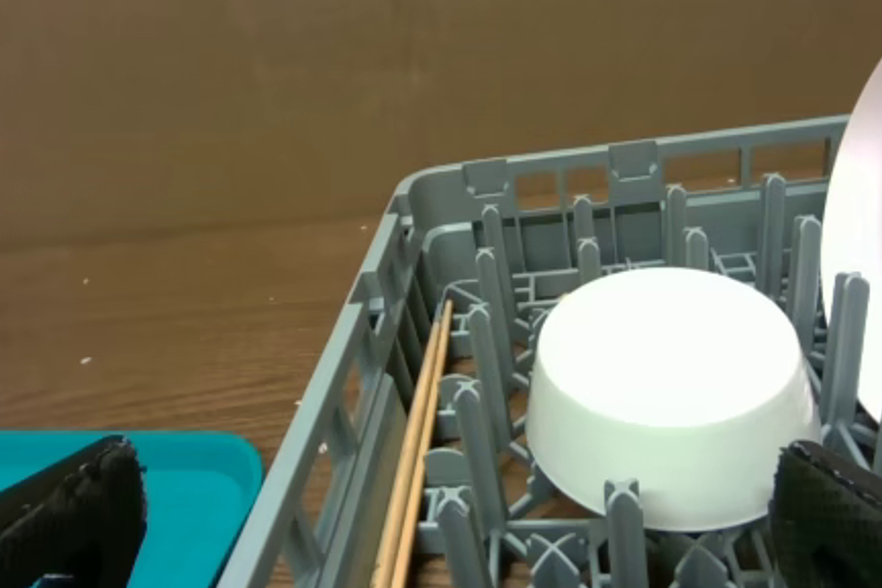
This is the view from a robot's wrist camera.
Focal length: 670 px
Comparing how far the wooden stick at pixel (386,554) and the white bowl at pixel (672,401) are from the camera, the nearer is the white bowl.
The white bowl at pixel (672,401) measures 4.0 in across.
